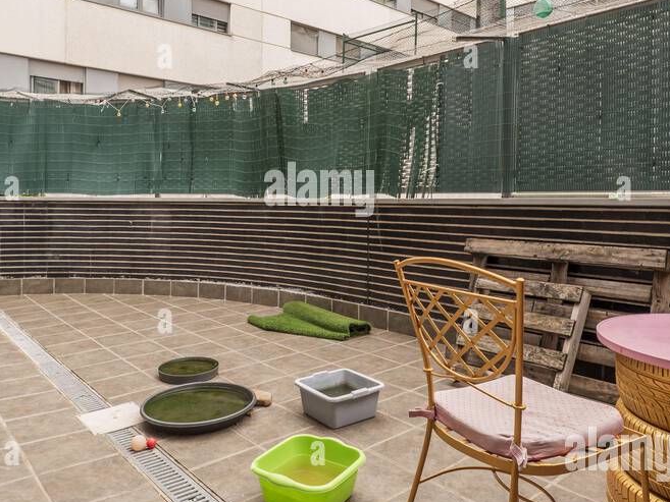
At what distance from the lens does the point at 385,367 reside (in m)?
4.53

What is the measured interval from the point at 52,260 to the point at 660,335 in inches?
330

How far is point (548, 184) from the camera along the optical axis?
4507mm

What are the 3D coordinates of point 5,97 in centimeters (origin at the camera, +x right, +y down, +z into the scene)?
(-537, -251, 800)

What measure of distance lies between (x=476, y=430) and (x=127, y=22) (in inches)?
519

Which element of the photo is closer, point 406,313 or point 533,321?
point 533,321

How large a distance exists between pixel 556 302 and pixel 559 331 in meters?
0.24

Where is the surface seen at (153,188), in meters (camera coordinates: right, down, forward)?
(-2.97, -1.02, 8.13)

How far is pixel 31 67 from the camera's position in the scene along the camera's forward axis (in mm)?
10761

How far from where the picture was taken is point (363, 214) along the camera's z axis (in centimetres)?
607

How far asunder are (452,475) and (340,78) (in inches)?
194

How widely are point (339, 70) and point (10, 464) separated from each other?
548 centimetres

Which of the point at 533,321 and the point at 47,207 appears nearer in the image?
the point at 533,321

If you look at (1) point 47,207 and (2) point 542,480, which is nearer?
(2) point 542,480

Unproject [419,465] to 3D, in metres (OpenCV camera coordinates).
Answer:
(0.32, 0.82, 1.98)

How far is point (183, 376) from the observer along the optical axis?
411 cm

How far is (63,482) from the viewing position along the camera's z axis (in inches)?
104

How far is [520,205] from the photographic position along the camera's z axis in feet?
15.2

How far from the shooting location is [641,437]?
200cm

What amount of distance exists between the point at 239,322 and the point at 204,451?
320 cm

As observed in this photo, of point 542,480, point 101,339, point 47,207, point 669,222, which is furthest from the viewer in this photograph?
point 47,207

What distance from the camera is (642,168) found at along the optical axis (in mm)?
3941

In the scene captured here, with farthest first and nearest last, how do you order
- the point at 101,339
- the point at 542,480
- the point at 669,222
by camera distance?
1. the point at 101,339
2. the point at 669,222
3. the point at 542,480
